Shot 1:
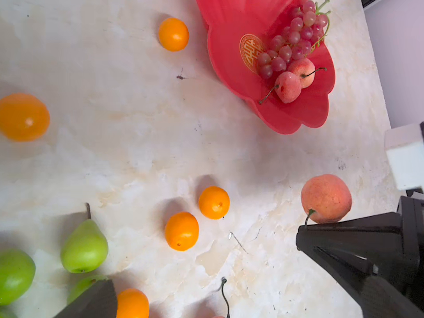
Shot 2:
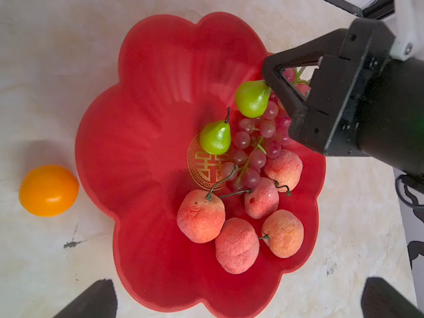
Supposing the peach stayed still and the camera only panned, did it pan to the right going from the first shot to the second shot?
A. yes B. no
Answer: A
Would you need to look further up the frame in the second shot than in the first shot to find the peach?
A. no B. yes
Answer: A
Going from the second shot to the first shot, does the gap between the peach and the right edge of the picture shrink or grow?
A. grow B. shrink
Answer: B
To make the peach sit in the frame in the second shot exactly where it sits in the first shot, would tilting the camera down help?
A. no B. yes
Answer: B
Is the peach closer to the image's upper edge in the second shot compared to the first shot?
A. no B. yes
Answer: A
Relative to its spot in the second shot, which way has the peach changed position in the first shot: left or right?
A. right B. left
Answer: A
